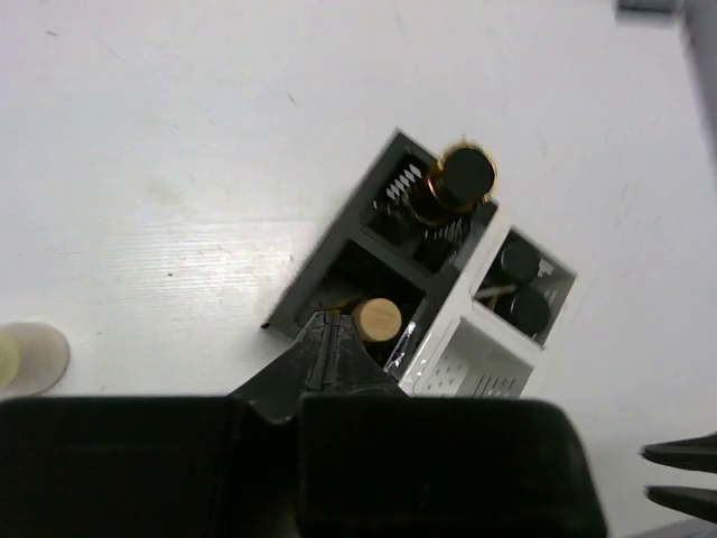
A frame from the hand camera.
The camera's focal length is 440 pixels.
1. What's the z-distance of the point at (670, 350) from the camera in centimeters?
55 cm
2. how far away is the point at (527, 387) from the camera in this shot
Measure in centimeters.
35 cm
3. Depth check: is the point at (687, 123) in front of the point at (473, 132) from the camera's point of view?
no
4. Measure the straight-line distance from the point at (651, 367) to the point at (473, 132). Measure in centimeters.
37 cm
